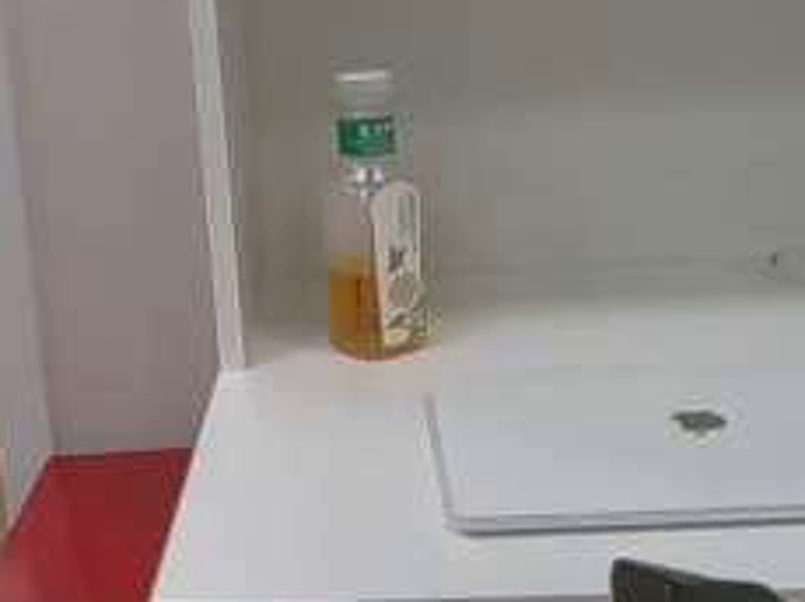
Judging by the image, how wide do you think the small bottle near (376, 285) is? Roughly is fine.
Answer: 0.06 meters
what depth is the small bottle near (376, 285) at
Roughly is fine.
Answer: 0.95 meters
How long is the small bottle near (376, 285), measured along its longest visible side? Roughly is fine.
Answer: 0.20 meters
